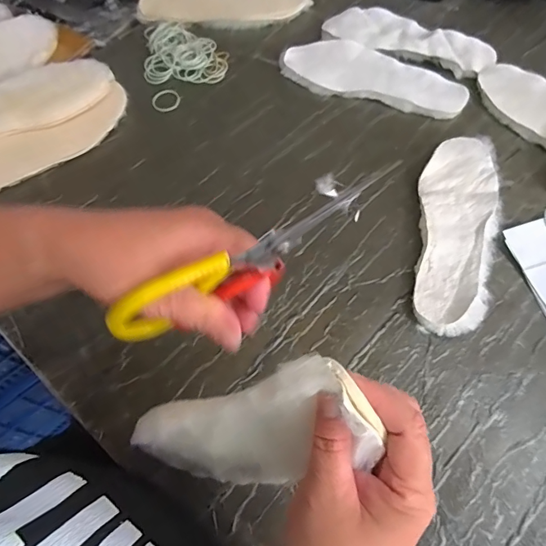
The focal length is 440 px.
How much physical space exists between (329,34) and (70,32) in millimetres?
436

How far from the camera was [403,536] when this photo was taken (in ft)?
0.661

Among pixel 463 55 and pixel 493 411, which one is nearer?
pixel 493 411

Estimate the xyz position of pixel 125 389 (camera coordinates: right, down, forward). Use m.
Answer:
(-0.152, 0.121, 0.457)

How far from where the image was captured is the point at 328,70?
65.5 cm

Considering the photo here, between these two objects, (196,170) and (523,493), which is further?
(196,170)

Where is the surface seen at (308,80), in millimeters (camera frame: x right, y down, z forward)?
(54, -283, 654)

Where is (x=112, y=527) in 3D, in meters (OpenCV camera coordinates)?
(-0.095, 0.151, 0.260)

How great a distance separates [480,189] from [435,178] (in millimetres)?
56

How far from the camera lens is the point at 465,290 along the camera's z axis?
1.511 ft

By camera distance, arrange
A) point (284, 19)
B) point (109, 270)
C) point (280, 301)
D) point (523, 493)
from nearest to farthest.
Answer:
point (109, 270)
point (523, 493)
point (280, 301)
point (284, 19)

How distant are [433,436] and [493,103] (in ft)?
1.535

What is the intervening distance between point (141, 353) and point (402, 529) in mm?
341

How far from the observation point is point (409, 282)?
0.497 meters

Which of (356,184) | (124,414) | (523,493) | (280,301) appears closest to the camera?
(523,493)

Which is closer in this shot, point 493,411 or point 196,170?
point 493,411

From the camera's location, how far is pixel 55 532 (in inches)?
9.31

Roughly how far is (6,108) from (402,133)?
0.537 m

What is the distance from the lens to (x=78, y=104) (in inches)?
24.44

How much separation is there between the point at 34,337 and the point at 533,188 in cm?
62.5

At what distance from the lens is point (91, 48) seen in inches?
29.30

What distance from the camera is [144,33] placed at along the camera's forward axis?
0.744 m

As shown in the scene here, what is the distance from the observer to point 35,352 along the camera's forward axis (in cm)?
48.7
